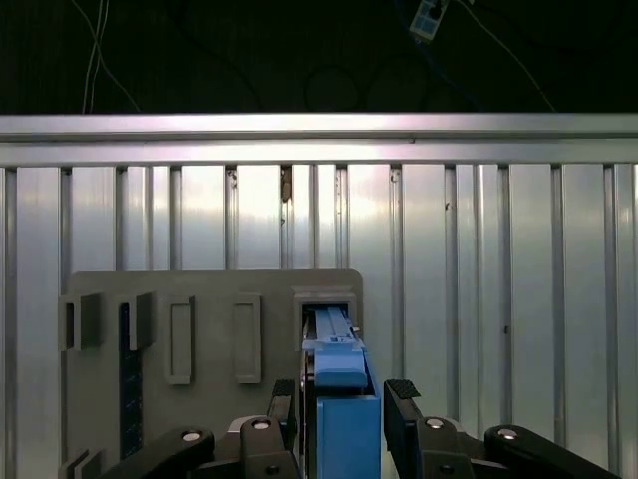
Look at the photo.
The grey holder plate at [198, 289] — depth? Report lengths in inches. Tell me briefly.
Answer:
Close to 10.9 in.
Point [61, 228] — depth? Report lengths in inches. Tell me briefly.
Answer:
Close to 11.2 in.
Point [413, 36] — depth? Report lengths in inches. Tell me briefly.
Answer:
Close to 44.8 in.
Point [54, 154] — depth? Report lengths in inches. Tell me briefly.
Answer:
Close to 11.3 in.
Point [603, 458] — depth? Report lengths in inches. Tell me briefly.
Answer:
Close to 11.4 in.
